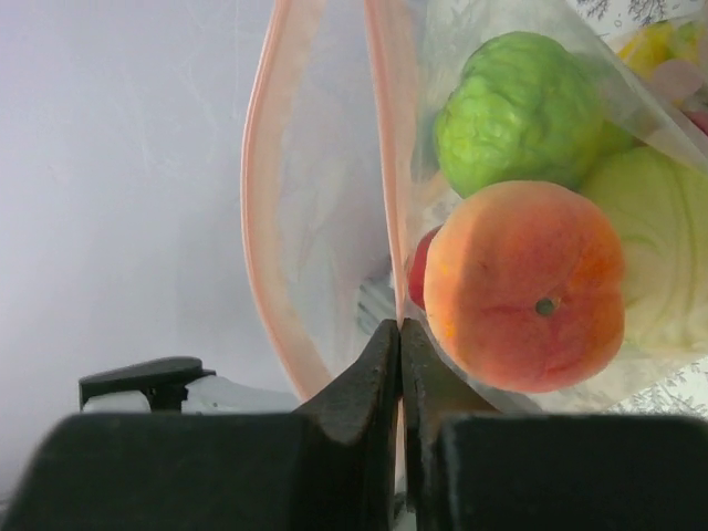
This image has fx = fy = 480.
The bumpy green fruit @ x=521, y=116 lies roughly 9 cm from the fingertips.
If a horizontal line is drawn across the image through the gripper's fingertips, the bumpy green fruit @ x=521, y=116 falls above it.
